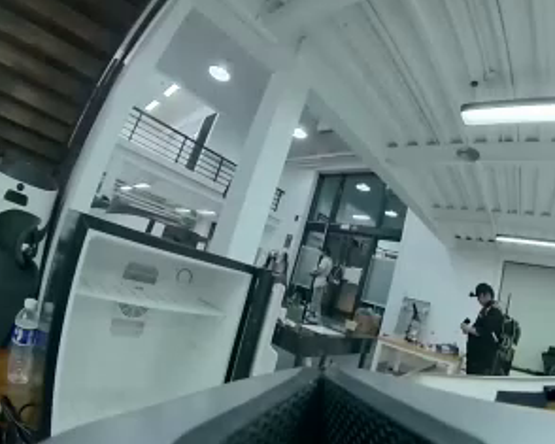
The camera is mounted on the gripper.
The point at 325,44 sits 186.6 centimeters from the camera.
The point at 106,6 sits 155.5 centimeters from the camera.
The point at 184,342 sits 77.0 centimeters from the camera.
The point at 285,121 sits 183.4 centimeters from the camera.
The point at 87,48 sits 176.8 centimeters from the camera.
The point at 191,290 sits 79.1 centimeters from the camera.
